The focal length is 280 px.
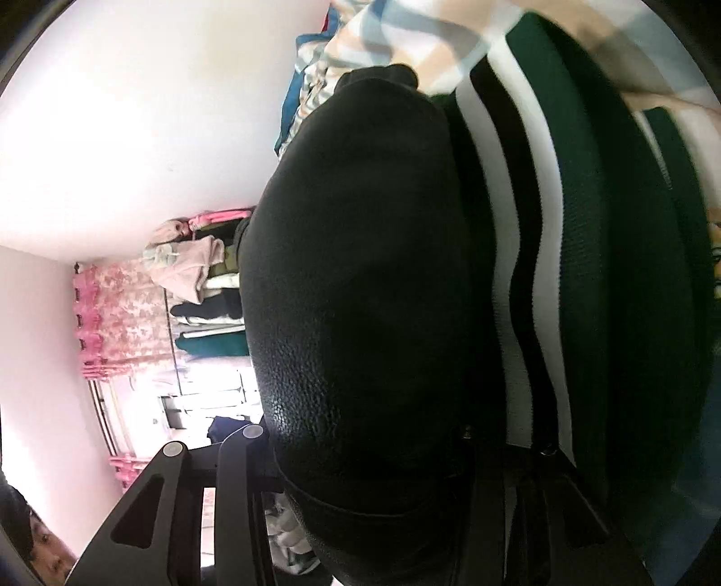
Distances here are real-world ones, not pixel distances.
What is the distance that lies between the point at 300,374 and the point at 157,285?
2291mm

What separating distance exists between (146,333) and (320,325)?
234.8 cm

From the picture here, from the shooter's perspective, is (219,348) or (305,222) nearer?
(305,222)

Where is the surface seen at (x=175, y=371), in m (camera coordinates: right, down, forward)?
(-1.447, 0.526, 1.772)

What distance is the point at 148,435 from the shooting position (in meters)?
1.90

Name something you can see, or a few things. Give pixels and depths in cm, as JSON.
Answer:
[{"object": "jacket", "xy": [361, 293], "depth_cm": 6.8}, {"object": "clothes rack", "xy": [203, 289], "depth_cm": 154.3}]

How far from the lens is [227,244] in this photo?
1643mm

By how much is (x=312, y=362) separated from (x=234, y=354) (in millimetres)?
1712

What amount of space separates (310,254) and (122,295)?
8.125 feet

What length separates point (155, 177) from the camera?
38.64 inches

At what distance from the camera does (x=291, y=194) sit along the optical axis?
7.4cm

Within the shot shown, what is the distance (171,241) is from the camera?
153.0cm

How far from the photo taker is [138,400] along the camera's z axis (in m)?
1.95

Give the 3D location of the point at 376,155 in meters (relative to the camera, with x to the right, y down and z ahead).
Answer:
(0.004, -0.042, 0.071)

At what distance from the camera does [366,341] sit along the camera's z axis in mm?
67

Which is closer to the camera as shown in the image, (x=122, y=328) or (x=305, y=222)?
(x=305, y=222)

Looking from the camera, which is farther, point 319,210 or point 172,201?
point 172,201

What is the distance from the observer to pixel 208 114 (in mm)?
723
